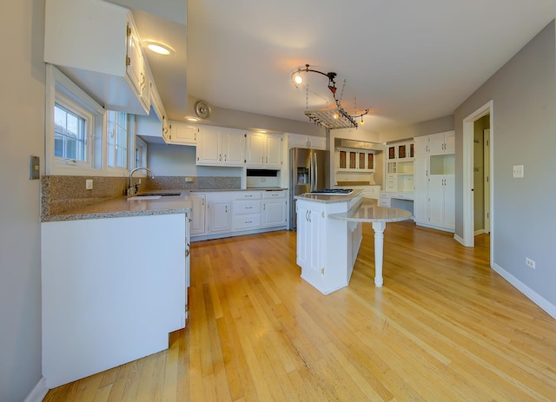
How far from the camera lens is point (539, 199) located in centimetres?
187

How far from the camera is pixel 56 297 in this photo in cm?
108

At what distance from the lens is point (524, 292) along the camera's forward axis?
1990 millimetres

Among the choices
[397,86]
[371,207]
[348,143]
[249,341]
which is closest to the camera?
[249,341]

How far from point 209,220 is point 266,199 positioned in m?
1.21

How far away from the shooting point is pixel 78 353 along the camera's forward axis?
1122 millimetres

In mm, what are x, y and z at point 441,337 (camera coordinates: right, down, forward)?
(1119, 932, 1422)

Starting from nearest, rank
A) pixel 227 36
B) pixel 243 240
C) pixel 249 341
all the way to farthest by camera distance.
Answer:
pixel 249 341 < pixel 227 36 < pixel 243 240

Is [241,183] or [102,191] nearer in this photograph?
[102,191]

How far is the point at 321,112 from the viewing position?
281 centimetres

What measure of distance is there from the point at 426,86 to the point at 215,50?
2964mm

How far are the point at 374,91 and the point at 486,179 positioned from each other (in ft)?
9.55

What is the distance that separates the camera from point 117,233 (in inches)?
46.5

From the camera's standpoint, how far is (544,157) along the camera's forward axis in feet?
5.98

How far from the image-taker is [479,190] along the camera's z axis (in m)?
4.02

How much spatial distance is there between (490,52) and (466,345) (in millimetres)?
2878

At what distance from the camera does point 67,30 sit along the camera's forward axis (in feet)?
3.68

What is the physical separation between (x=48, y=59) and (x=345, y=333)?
2410 millimetres

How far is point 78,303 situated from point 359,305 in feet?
6.35

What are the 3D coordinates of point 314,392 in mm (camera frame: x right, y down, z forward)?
(182, 967, 1053)

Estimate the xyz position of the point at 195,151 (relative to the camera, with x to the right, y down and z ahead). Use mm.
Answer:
(-1691, -1009, 4242)

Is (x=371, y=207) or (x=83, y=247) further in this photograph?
(x=371, y=207)
